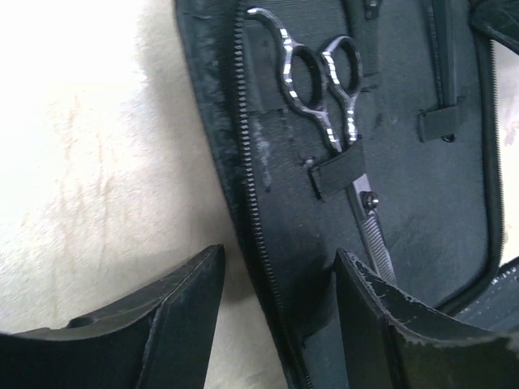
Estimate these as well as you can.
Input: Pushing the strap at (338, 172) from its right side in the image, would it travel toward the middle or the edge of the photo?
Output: the middle
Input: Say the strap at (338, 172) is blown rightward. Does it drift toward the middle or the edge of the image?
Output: the edge
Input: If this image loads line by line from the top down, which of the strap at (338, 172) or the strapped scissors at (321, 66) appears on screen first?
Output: the strapped scissors
